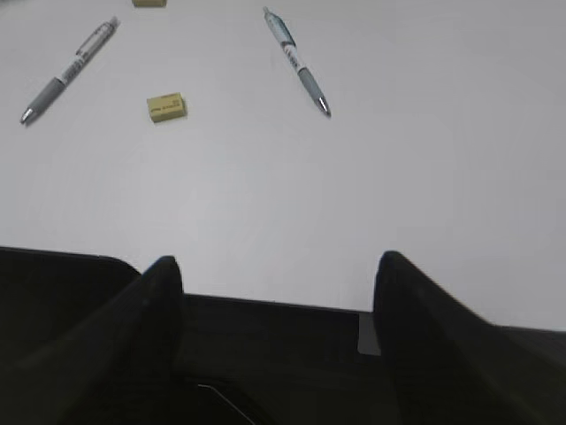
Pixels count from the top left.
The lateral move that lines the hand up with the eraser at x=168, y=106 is 99 mm to the left.
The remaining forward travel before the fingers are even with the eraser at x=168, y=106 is 308 mm.
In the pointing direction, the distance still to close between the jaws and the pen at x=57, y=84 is 337 mm.
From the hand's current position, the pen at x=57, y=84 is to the left.
